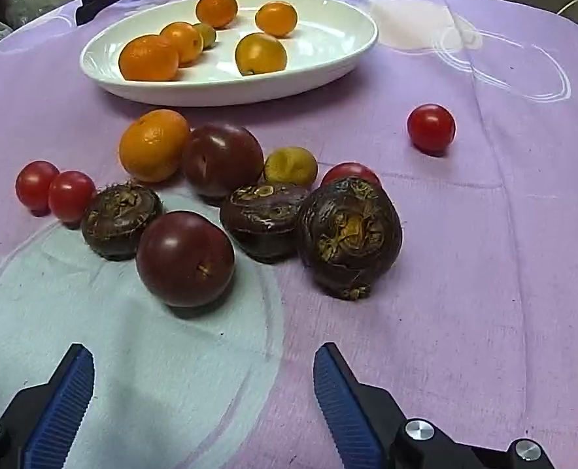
Q1. How far does the camera sit from the white plate at pixel x=340, y=63?
(A) 0.169 m
(B) 0.115 m
(C) 0.078 m
(D) 0.247 m
A1. D

Q2. Relative to the camera, is pixel x=348, y=426 nearer than the lone tomato at pixel x=431, y=128?
(A) Yes
(B) No
A2. A

Q3. Tell me the distance from the viewpoint to pixel x=40, y=428.
(A) 0.014 m
(B) 0.066 m
(C) 0.031 m
A3. B

Q4. Say whether pixel x=233, y=228 sits closer to the lens than pixel x=379, y=370 does.
(A) No
(B) Yes
A4. A

Q5. closest to cam between pixel x=382, y=59 and pixel x=66, y=168?
(A) pixel x=66, y=168
(B) pixel x=382, y=59
A5. A

Q6. What distance separates the white plate at pixel x=340, y=63 from the lone tomato at pixel x=431, y=128?
(A) 0.049 m
(B) 0.072 m
A6. B

